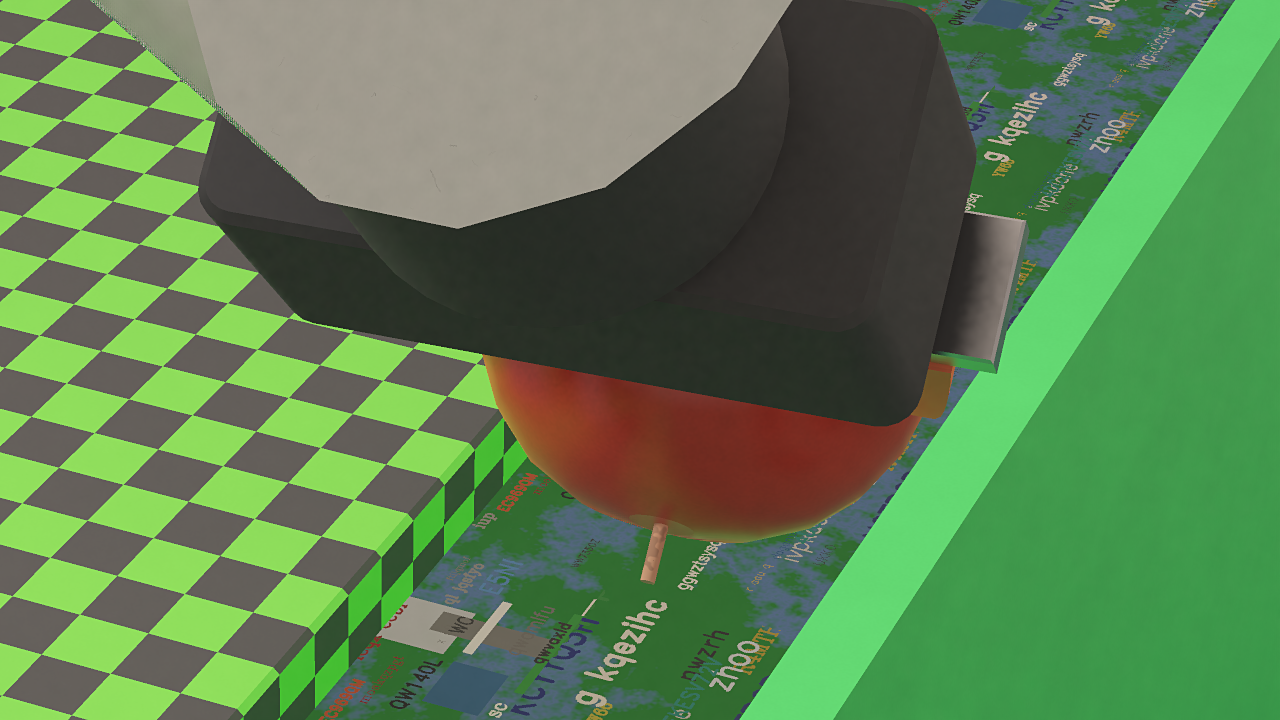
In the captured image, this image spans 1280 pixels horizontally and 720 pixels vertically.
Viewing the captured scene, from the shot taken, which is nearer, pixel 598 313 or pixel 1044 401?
pixel 598 313

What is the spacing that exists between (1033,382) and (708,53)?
0.652 metres

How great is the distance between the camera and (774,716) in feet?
3.242

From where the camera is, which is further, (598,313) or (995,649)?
(995,649)

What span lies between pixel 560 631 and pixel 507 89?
1.968 metres

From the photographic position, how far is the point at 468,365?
4.410 ft

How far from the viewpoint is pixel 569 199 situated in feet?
1.817

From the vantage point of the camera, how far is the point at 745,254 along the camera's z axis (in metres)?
0.600

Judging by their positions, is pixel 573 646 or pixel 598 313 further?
pixel 573 646

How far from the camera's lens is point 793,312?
1.957 feet

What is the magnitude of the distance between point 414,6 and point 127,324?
0.916 meters

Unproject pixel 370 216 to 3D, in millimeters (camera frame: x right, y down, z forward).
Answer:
(-37, -19, 569)

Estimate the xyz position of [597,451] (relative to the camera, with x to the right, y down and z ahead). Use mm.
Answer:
(-7, 15, 699)

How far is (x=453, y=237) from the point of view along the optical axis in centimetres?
56.3

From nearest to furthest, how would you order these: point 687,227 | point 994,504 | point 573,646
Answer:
point 687,227 < point 994,504 < point 573,646

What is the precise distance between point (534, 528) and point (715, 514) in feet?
5.959

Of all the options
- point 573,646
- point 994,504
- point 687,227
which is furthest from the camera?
point 573,646

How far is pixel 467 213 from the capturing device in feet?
1.549

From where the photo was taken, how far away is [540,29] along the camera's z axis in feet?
1.528

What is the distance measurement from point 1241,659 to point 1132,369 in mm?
314

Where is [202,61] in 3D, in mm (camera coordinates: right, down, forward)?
(-46, -32, 444)

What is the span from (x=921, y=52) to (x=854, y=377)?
4.9cm

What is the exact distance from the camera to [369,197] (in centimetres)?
46.3
